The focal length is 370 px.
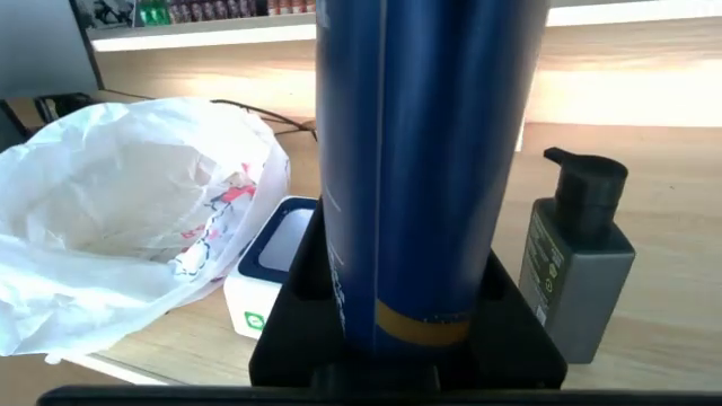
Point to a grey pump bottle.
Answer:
[575, 276]

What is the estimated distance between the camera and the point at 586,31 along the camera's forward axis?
42.0 cm

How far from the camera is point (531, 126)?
1.694 feet

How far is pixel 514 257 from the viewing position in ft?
0.984
